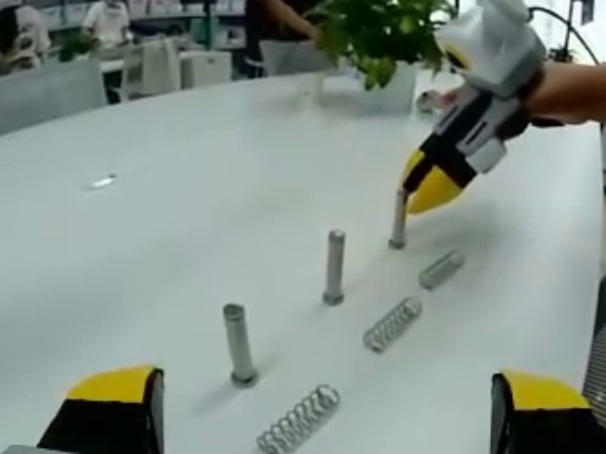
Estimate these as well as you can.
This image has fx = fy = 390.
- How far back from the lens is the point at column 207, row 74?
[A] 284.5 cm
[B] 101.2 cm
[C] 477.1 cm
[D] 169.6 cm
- [A] 284.5 cm
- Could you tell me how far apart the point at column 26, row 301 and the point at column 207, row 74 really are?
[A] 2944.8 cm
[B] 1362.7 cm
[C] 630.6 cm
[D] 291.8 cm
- [D] 291.8 cm
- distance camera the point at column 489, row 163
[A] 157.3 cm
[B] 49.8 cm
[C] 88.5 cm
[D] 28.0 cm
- [D] 28.0 cm
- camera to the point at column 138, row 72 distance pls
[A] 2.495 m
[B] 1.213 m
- [A] 2.495 m
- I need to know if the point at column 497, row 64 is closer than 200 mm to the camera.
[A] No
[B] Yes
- [A] No
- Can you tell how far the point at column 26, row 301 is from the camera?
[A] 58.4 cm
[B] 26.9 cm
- [B] 26.9 cm
